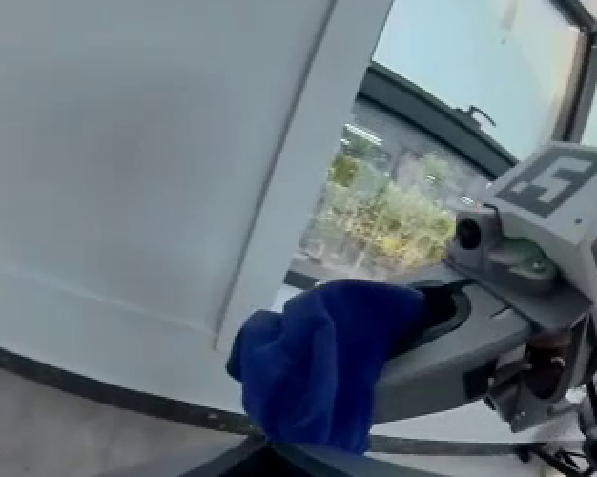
depth from camera for point [241, 313]
(a) 60 centimetres
(b) 31 centimetres
a
What's the depth to point [136, 96]?
(a) 79 centimetres
(b) 47 centimetres
b
100 centimetres — is point [123, 348] closer than that to the camera?
(a) No
(b) Yes
b
Camera distance of point [315, 416]?
(a) 9 centimetres
(b) 5 centimetres
a
How long would a straight line from point [241, 313] to point [123, 348] be?
(a) 44 centimetres
(b) 31 centimetres
b
